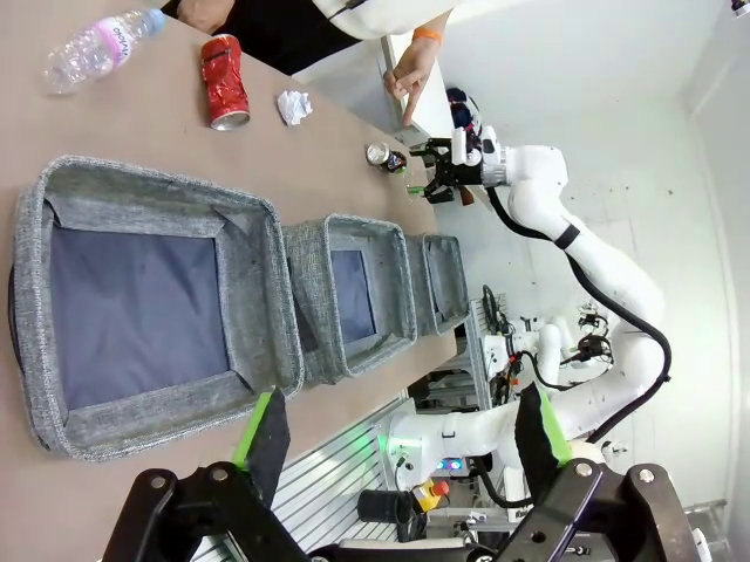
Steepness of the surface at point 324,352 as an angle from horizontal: 76 deg
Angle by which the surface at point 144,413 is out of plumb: 77 deg
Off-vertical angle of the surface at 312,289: 8 deg
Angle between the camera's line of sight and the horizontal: 27 deg
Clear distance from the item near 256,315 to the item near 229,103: 12 centimetres
